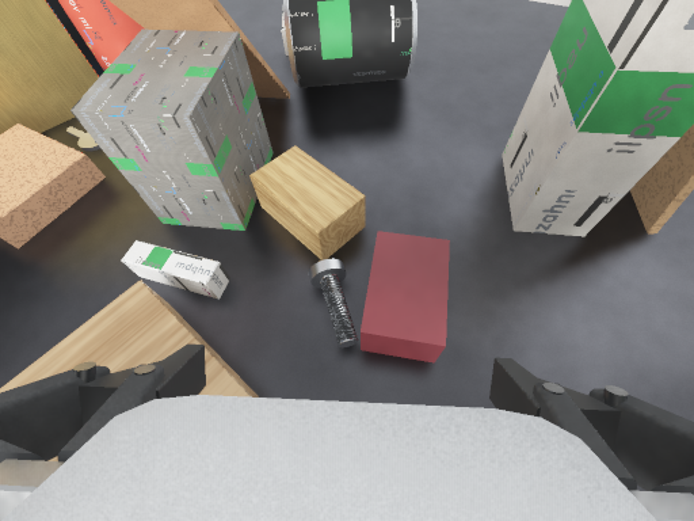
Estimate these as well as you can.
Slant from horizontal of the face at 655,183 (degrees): 77
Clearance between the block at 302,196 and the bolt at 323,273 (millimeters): 11
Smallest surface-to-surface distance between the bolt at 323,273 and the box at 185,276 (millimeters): 54
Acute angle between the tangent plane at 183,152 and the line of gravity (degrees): 0
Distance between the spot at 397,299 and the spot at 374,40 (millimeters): 229
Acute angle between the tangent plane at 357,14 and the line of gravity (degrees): 51
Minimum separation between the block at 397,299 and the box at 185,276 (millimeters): 93
